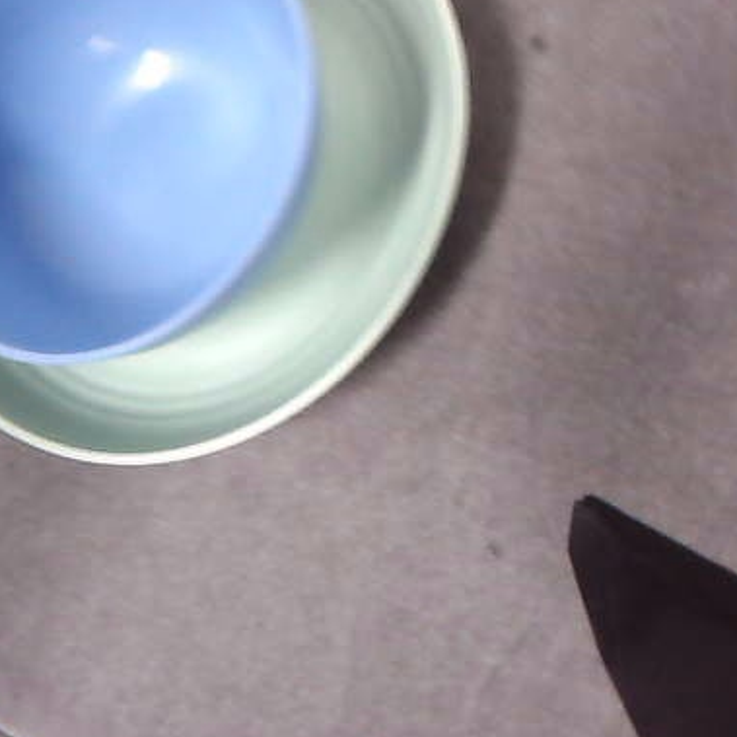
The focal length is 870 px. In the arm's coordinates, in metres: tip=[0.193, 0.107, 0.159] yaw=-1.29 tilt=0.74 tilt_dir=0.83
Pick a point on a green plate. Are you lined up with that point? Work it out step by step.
Green plate: at (224, 382)
Going straight down, the gripper lands at: (459, 534)
Error right in the picture ≈ -0.068 m
Error up in the picture ≈ 0.045 m
Picture right, in the arm's axes = (cos(yaw), sin(yaw)) = (cos(-1.29), sin(-1.29)) = (0.277, -0.961)
Picture up, in the arm's axes = (-sin(yaw), cos(yaw)) = (0.961, 0.277)
Move = error right · picture right + error up · picture up = -0.068 · (0.277, -0.961) + 0.045 · (0.961, 0.277) = (0.024, 0.078) m
New position = tip + move = (0.193, 0.107) + (0.024, 0.078) = (0.217, 0.185) m
Length of the move = √(0.024² + 0.078²) = 0.082 m
Lined up (within 0.02 m)? 0.082 ≥ 0.02, so no
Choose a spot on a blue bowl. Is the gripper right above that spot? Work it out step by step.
Blue bowl: at (104, 123)
Going straight down, the gripper lands at: (459, 534)
Error right in the picture ≈ -0.113 m
Error up in the picture ≈ 0.138 m
Picture right, in the arm's axes = (cos(yaw), sin(yaw)) = (cos(-1.29), sin(-1.29)) = (0.277, -0.961)
Picture up, in the arm's axes = (-sin(yaw), cos(yaw)) = (0.961, 0.277)
Move = error right · picture right + error up · picture up = -0.113 · (0.277, -0.961) + 0.138 · (0.961, 0.277) = (0.101, 0.147) m
New position = tip + move = (0.193, 0.107) + (0.101, 0.147) = (0.294, 0.254) m
Length of the move = √(0.101² + 0.147²) = 0.178 m
Lined up (within 0.02 m)? 0.178 ≥ 0.02, so no
